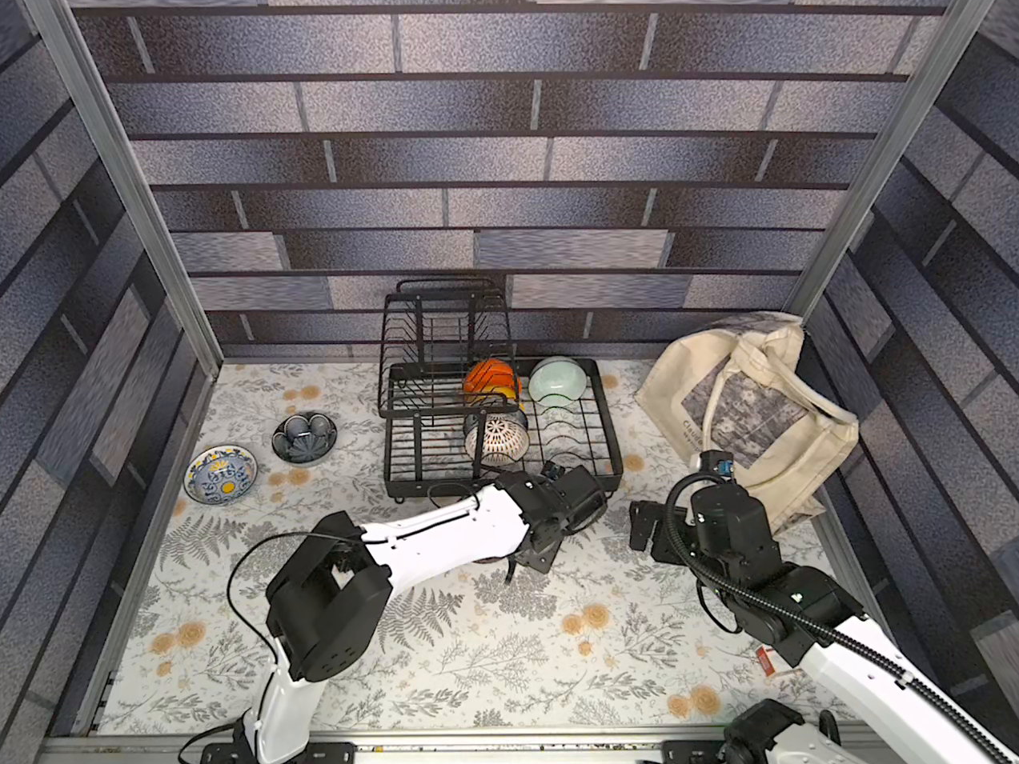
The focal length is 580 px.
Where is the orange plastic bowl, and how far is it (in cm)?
(481, 374), 114.2 cm
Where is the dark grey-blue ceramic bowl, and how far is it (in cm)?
(307, 437), 108.5 cm
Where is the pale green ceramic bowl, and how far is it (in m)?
(559, 380), 1.154 m
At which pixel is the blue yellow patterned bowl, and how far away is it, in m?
(226, 473), 1.046 m
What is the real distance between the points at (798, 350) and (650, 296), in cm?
28.5
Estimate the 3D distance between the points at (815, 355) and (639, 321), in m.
0.34
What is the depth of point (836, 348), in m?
1.06
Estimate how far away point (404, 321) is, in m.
0.95
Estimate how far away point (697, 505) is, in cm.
60.1
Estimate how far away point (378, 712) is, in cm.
80.8
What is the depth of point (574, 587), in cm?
92.4
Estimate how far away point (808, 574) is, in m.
0.56
